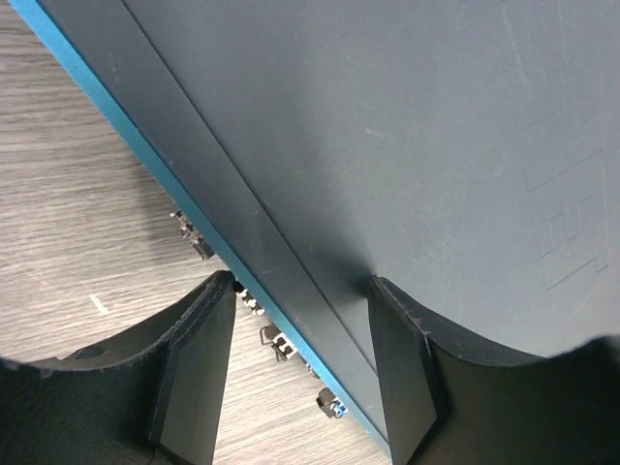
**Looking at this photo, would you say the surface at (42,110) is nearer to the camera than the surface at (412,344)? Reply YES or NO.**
NO.

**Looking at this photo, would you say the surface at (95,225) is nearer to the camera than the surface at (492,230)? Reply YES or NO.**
YES.

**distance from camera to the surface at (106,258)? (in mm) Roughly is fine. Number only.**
150

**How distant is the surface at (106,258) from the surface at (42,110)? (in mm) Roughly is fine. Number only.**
57

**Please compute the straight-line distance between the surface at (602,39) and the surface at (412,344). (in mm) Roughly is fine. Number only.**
157

